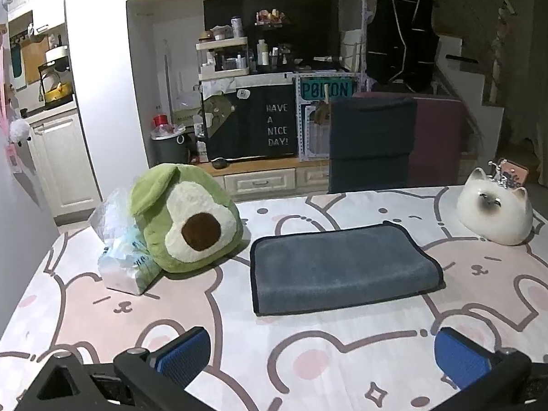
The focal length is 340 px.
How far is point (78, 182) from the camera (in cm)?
197.8
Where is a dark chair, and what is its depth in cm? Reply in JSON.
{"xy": [370, 144], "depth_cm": 136.7}
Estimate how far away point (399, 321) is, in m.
0.480
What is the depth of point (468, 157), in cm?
245.8
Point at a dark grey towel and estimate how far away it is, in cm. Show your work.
Pixel: (343, 267)
Opposite edges: (250, 279), (431, 256)
Apparent size = sqrt((431 - 250)^2 + (279 - 256)^2) = 182 px
True size: about 30.0 cm
Distance from the camera = focal length * true size / apparent size = 340 * 30.0 / 182 = 56.0 cm
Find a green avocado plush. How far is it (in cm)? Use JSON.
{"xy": [186, 224], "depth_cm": 52.9}
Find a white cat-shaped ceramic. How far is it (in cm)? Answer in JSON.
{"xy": [496, 215], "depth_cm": 60.9}
